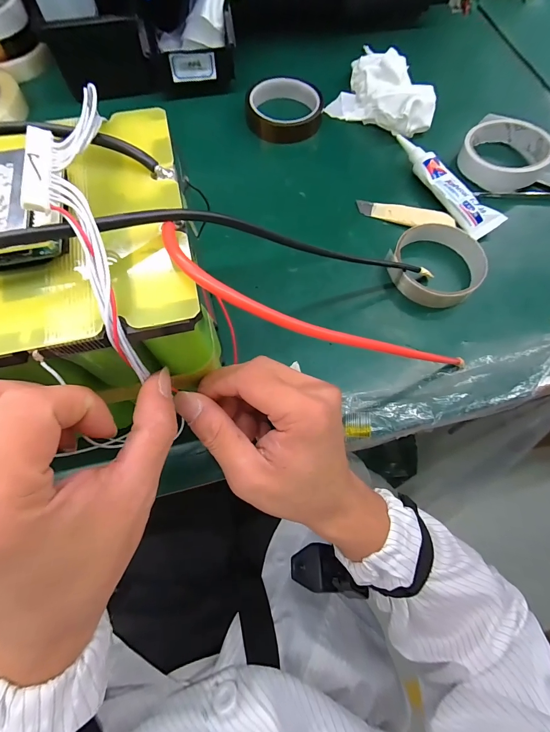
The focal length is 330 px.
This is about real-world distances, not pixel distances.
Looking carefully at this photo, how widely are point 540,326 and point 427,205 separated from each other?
16.5 cm

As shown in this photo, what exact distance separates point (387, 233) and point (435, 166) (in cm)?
9.6

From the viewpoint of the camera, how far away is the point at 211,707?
25.5cm

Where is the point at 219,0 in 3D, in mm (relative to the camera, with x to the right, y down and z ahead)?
(-61, -404, 359)

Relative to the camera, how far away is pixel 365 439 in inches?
10.12

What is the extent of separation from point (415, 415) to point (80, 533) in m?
0.23

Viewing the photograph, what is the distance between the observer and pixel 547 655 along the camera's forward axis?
0.805 feet

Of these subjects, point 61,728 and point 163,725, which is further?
point 163,725

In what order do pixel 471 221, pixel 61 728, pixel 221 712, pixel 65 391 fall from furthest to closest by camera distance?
pixel 471 221, pixel 221 712, pixel 61 728, pixel 65 391

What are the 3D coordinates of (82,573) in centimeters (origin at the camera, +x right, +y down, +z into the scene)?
(-7.6, 8.2, 12.8)

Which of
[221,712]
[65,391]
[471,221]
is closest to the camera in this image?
[65,391]

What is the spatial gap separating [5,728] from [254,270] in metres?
0.32

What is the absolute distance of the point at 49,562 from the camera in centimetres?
11.7

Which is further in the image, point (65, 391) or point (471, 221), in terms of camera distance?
point (471, 221)

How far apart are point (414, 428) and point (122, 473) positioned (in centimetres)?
21.6

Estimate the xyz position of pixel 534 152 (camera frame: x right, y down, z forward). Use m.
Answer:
(0.283, -0.233, 0.355)

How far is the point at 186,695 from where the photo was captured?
26.8cm

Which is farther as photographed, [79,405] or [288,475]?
[288,475]

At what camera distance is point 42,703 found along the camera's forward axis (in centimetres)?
14.1

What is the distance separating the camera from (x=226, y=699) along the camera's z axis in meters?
0.26

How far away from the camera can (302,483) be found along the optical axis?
17.5cm

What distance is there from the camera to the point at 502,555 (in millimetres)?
1138

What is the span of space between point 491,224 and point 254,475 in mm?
338
